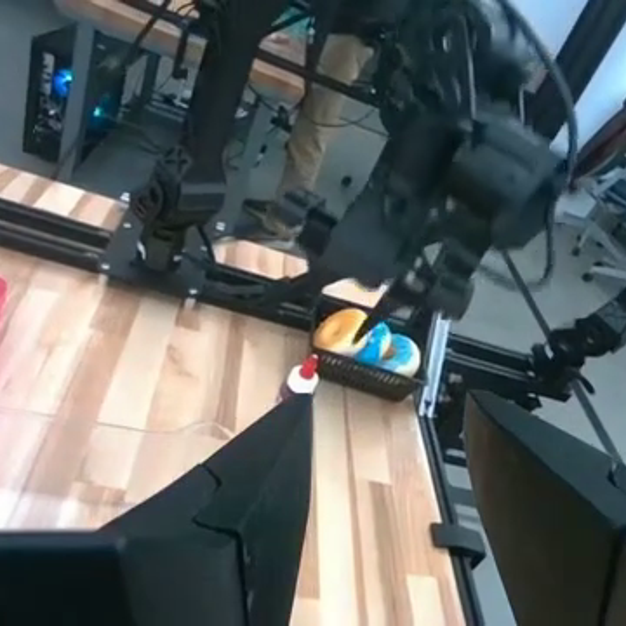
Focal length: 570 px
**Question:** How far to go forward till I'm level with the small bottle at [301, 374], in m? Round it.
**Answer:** The small bottle at [301, 374] is 0.40 metres ahead.

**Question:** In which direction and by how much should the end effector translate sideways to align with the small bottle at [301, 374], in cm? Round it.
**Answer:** About 5 centimetres to the left.

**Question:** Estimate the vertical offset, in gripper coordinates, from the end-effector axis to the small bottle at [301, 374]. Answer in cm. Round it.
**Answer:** Move the gripper 18 centimetres down.

